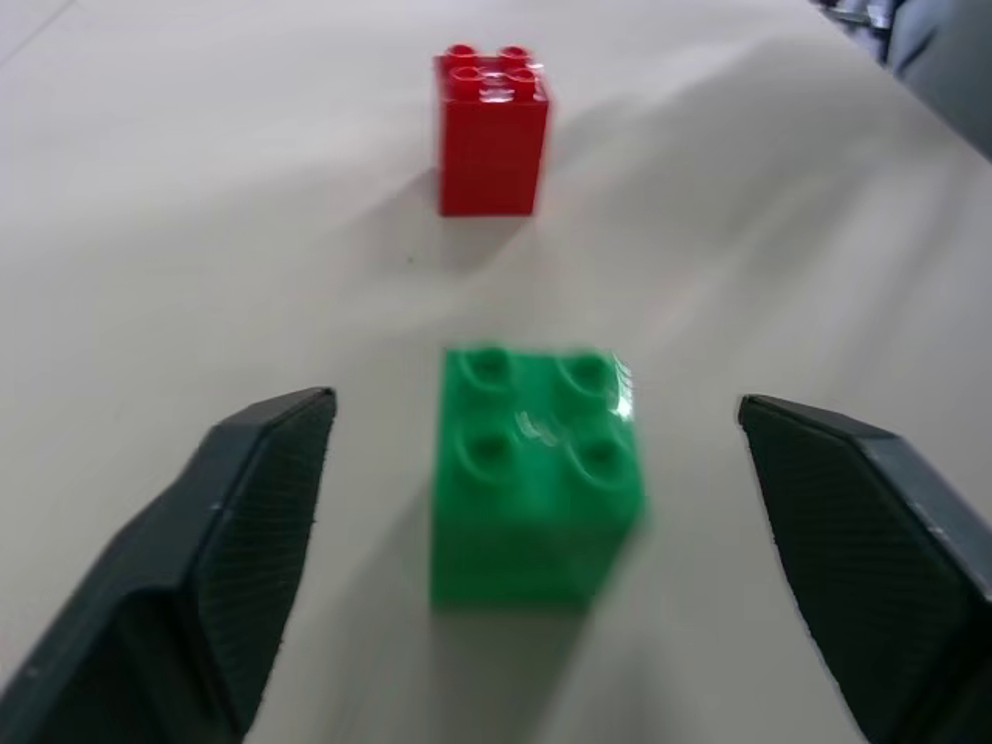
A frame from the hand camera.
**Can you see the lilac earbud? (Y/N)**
N

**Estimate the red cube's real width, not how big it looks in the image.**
3.1 centimeters

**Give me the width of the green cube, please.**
3.1 centimeters

